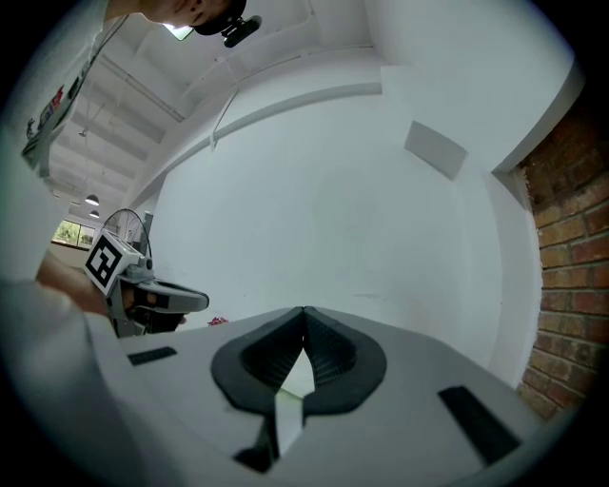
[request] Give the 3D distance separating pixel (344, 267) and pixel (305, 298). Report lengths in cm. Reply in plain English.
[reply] roughly 17 cm
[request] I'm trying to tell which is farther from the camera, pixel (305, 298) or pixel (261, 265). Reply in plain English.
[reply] Pixel (261, 265) is further away.
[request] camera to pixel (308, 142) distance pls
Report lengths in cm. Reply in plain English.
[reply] Its depth is about 64 cm.
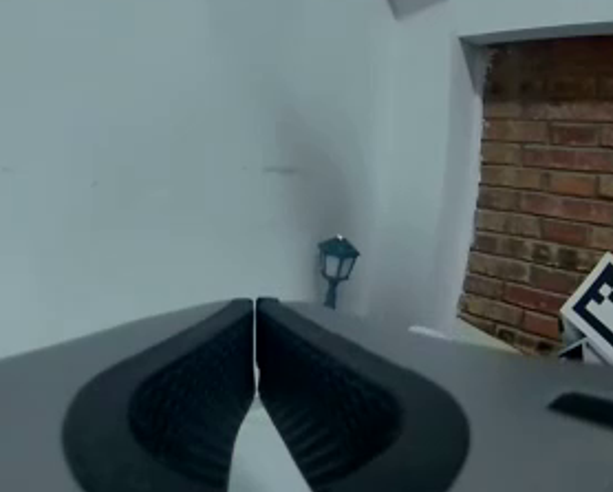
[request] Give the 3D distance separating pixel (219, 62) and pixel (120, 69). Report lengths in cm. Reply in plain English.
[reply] roughly 15 cm
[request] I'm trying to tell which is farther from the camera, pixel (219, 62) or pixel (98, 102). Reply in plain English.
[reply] Pixel (219, 62) is further away.
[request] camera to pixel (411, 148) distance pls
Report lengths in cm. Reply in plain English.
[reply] Its depth is about 78 cm.
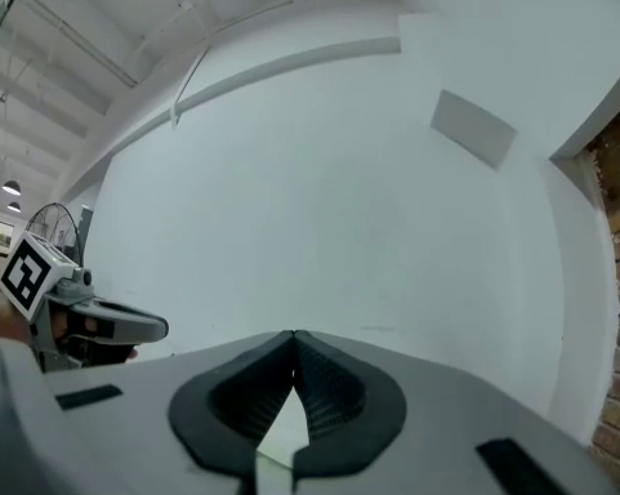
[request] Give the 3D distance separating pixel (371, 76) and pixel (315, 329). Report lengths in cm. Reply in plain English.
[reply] roughly 92 cm
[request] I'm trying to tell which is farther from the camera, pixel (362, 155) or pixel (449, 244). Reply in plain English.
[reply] Pixel (362, 155) is further away.
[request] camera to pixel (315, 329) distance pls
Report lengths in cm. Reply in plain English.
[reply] Its depth is about 48 cm.
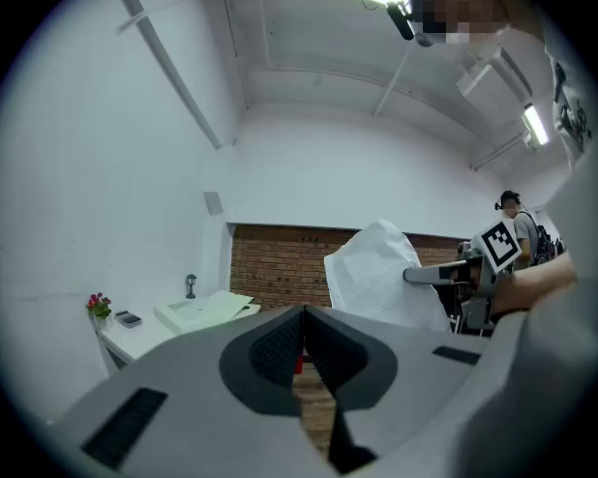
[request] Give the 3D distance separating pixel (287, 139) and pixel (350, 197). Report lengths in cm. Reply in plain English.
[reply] roughly 94 cm
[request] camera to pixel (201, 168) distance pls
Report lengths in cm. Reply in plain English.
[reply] Its depth is about 106 cm.
